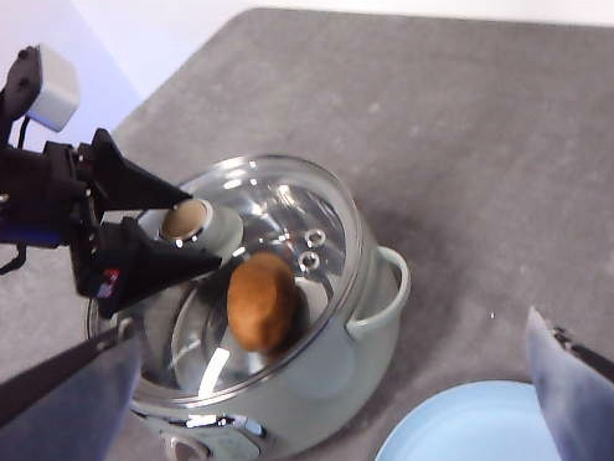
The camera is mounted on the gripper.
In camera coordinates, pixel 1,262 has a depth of 796 millimeters.
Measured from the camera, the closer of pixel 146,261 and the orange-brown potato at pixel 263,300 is pixel 146,261.
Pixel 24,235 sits 364 millimeters from the camera.
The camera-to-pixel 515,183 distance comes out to 574 millimeters.
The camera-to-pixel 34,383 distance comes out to 97 millimeters.
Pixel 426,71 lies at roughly 747 millimeters from the camera.
